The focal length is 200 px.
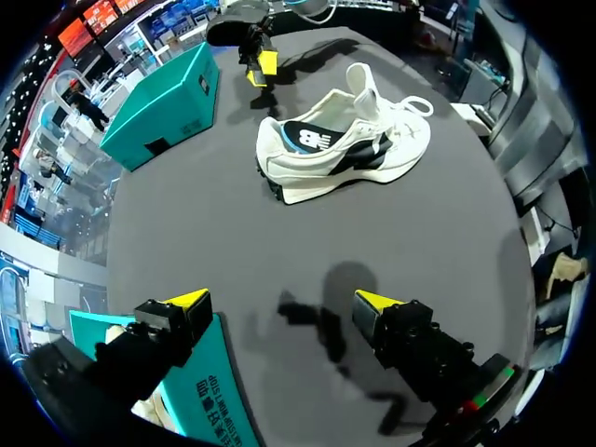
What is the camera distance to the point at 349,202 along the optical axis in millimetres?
278

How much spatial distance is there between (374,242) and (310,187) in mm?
118

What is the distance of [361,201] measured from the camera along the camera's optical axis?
27.5 cm

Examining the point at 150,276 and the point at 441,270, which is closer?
the point at 441,270

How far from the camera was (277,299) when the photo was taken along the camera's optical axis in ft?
0.824

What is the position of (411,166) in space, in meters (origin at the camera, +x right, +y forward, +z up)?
(0.189, 0.262, 0.090)

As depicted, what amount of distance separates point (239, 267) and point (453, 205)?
35.5 cm

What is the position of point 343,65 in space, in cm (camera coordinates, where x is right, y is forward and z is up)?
(14.5, 41.1, 44.4)

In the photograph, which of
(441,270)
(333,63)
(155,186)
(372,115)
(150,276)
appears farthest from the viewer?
(333,63)

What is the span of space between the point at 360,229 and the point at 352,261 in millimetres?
46

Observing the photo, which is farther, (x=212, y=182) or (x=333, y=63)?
(x=333, y=63)

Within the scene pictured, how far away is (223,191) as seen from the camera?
0.325m

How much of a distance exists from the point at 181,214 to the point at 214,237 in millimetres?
96

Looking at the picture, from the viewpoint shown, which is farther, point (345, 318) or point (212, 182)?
point (212, 182)

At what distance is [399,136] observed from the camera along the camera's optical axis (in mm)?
228

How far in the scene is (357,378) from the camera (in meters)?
0.193

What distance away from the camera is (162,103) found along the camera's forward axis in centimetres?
28.8

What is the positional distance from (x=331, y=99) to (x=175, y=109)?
327 mm

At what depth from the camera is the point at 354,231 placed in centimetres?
26.3

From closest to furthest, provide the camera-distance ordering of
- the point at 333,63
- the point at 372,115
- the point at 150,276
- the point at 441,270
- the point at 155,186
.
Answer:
the point at 372,115
the point at 441,270
the point at 150,276
the point at 155,186
the point at 333,63

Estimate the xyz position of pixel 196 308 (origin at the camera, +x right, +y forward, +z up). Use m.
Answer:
(-0.050, 0.087, -0.044)

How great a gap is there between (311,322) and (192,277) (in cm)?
19.8

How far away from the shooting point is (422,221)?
9.76 inches
